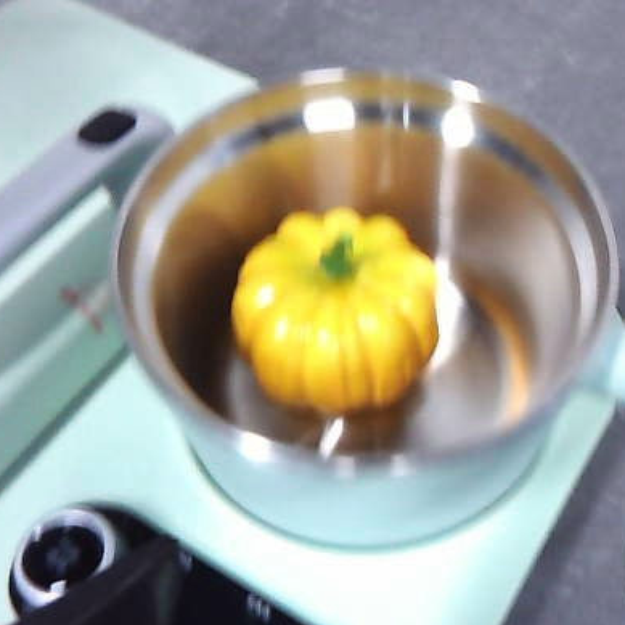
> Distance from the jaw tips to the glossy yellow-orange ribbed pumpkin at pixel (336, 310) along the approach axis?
Around 14.5 cm
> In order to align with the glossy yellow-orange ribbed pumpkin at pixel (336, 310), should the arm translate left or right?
Left
